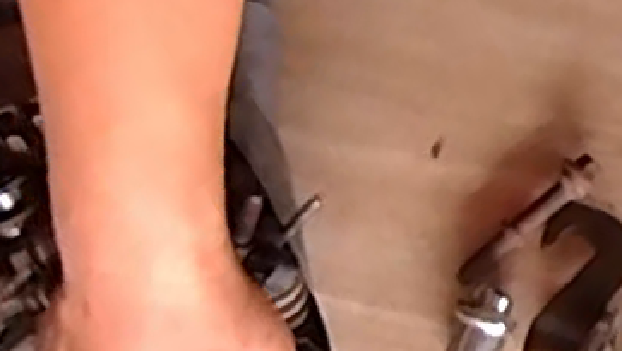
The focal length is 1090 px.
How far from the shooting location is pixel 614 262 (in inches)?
19.24

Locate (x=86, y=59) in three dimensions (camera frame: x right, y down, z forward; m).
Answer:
(-0.060, -0.032, 0.307)

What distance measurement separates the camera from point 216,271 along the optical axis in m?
0.34

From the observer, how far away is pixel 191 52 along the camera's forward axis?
1.031 feet

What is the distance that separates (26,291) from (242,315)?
0.444ft

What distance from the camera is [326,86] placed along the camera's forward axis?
1.744ft

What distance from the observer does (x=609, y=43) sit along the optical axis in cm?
53.4

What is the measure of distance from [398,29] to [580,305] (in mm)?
162

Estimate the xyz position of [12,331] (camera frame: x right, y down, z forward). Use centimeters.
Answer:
(-11.3, 5.9, 44.8)

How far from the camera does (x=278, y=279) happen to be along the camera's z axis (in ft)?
1.38

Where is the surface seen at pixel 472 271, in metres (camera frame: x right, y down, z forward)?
(0.074, 0.044, 0.501)

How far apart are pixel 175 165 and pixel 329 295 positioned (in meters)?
0.20

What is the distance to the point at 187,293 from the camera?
332 millimetres

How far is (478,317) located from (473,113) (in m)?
0.11

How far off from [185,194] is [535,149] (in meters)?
0.25

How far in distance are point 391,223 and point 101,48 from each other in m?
0.24

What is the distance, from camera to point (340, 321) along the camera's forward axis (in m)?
0.51

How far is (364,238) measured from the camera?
0.52 meters
